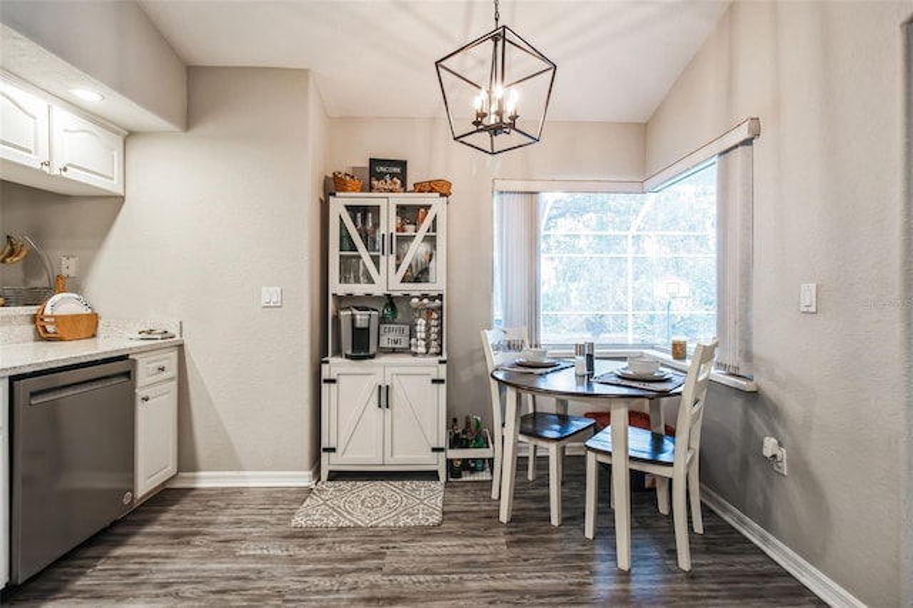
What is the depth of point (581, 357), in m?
2.520
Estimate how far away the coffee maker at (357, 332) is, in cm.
307.6
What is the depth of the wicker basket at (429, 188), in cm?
323.8
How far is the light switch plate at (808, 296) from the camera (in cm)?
197.6
